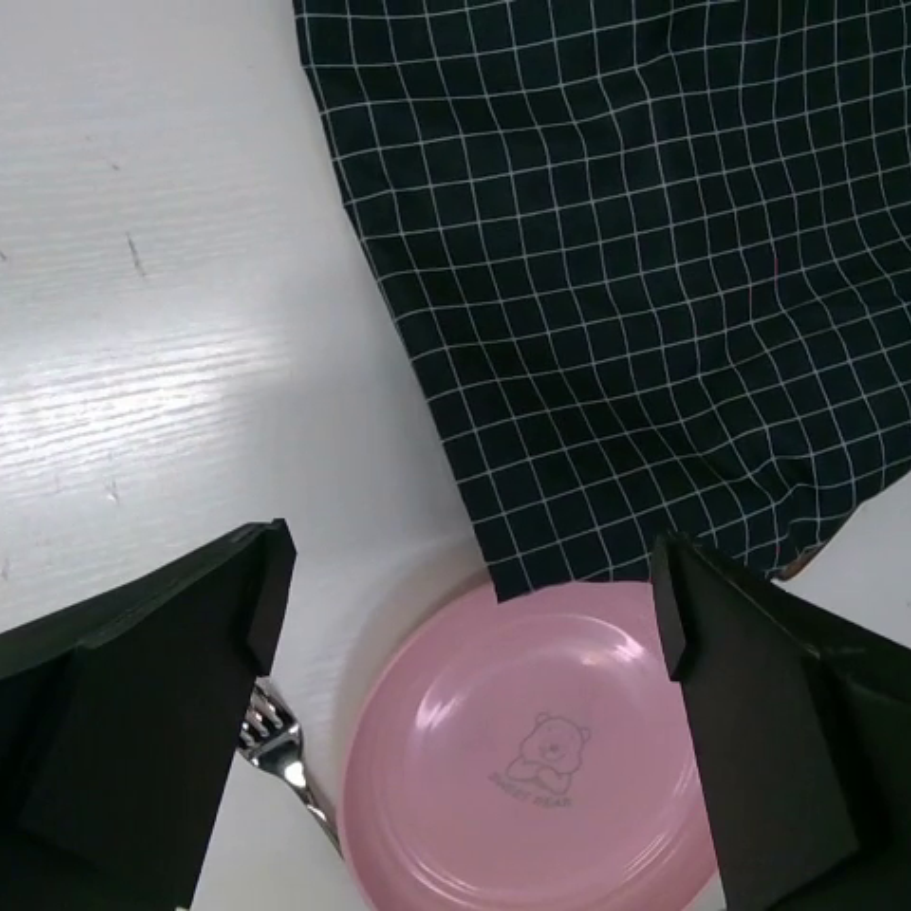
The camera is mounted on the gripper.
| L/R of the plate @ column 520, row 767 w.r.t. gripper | Right |
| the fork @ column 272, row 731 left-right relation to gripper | Left |
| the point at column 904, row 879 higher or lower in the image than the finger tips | Lower |
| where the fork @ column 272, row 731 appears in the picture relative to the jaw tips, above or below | Below |
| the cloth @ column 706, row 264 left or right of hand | Right |
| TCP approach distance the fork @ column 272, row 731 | 3.0 cm |
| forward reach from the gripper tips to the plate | 3.0 cm |
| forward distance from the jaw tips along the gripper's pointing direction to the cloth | 19.7 cm |
